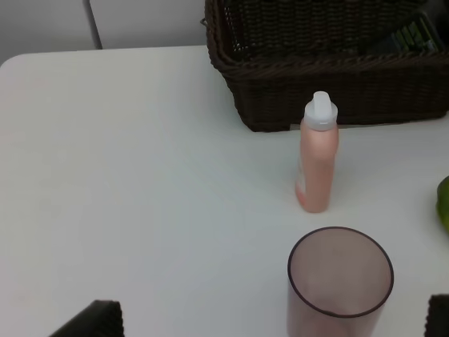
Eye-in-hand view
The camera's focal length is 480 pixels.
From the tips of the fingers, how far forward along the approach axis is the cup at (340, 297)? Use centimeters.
22.3
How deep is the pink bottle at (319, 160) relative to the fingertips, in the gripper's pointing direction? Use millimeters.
295
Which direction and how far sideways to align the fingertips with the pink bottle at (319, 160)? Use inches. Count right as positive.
+2.0
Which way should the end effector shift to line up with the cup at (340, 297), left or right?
right
